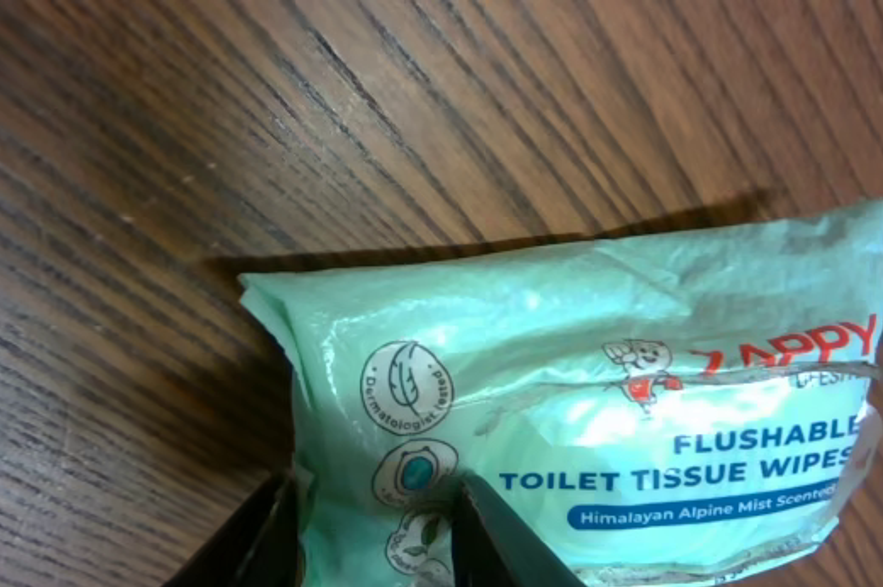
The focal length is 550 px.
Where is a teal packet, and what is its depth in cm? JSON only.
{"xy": [632, 374], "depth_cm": 9.6}
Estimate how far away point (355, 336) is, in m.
0.089
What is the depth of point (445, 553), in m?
0.095
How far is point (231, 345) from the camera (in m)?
0.095
